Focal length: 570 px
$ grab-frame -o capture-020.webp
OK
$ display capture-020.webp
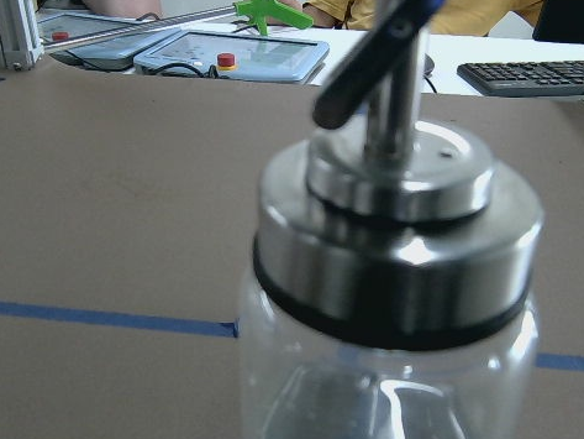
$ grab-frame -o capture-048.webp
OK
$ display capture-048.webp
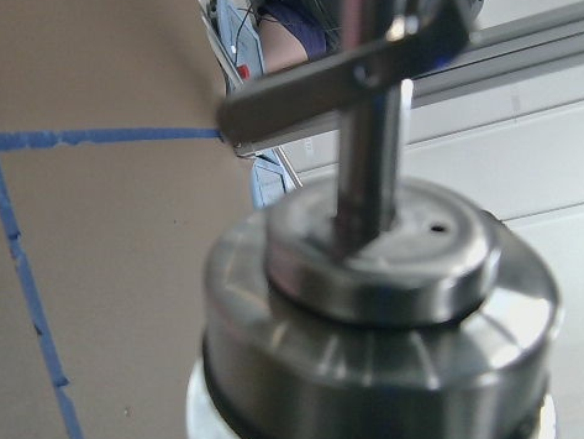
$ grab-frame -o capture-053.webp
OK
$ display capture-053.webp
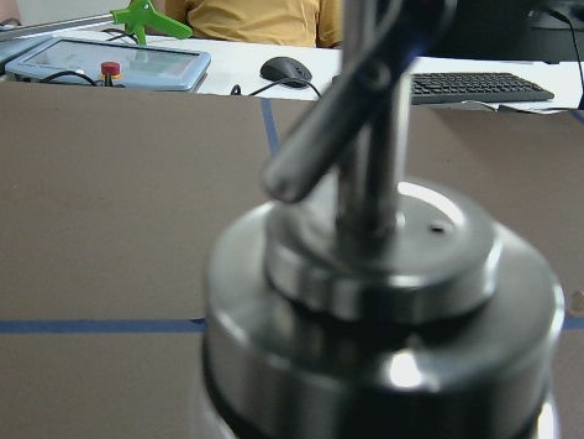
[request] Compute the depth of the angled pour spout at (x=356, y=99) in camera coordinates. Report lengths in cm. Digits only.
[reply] 12.9
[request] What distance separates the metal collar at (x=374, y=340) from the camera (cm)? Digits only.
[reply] 13.3
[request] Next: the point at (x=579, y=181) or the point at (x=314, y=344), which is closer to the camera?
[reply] point at (x=314, y=344)
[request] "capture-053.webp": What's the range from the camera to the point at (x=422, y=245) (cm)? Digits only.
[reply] 14.4
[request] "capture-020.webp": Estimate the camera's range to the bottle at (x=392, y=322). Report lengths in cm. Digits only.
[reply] 9.0
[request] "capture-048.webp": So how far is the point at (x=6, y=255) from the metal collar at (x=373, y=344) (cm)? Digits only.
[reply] 22.1
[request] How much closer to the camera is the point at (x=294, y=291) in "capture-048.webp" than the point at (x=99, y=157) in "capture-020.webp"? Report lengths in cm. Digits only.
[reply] 33.5
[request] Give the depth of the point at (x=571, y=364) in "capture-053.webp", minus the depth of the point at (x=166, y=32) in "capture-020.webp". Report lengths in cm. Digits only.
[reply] -75.9
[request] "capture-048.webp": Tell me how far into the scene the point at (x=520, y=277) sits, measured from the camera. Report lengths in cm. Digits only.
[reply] 15.2
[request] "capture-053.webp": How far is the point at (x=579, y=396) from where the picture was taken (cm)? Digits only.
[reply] 30.6
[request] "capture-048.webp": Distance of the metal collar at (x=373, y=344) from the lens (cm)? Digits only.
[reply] 13.2
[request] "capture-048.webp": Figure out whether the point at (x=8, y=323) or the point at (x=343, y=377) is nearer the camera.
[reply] point at (x=343, y=377)
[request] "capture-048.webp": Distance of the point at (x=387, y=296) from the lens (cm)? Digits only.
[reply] 13.2
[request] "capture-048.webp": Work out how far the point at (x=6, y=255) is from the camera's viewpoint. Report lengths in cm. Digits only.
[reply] 28.4
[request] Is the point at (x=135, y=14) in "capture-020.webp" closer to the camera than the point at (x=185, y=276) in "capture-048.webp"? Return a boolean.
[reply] False
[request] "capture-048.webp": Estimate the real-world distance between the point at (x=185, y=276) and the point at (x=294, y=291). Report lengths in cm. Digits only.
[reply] 34.0
